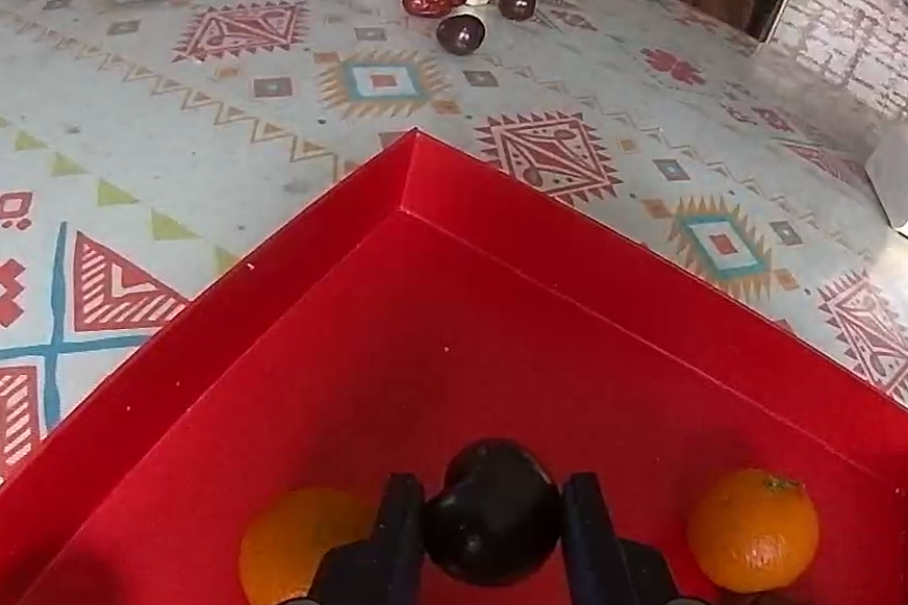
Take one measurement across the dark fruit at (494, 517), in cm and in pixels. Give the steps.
True size ≈ 2.7 cm
Edges: (459, 579), (531, 455)
Apparent size = sqrt((531 - 459)^2 + (579 - 455)^2) = 143 px
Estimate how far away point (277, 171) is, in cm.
23.3
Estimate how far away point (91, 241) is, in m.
0.18
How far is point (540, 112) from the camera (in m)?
0.32
